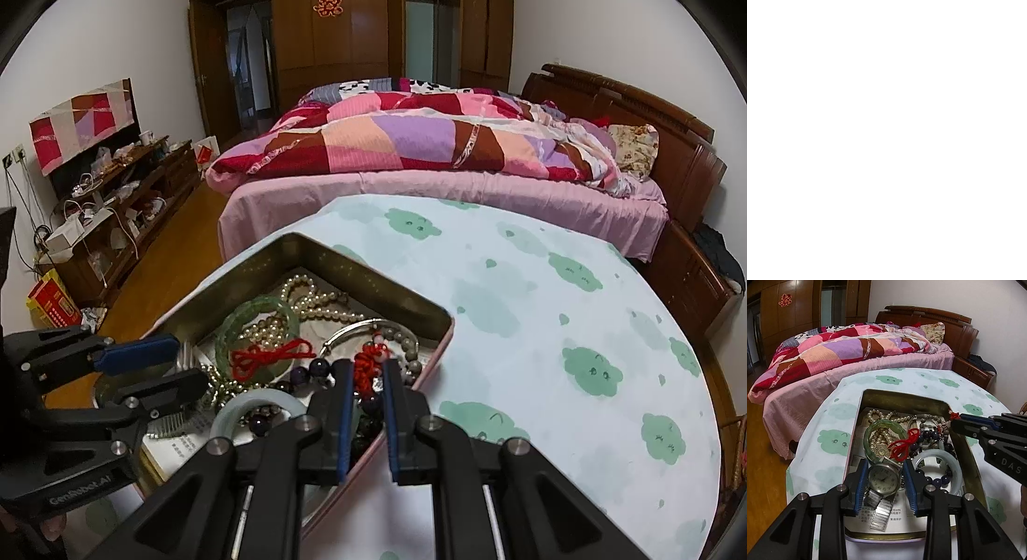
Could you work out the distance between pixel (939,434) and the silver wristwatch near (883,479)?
approximately 0.113 m
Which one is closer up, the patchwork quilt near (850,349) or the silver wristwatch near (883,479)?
the silver wristwatch
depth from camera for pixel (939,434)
approximately 0.186 m
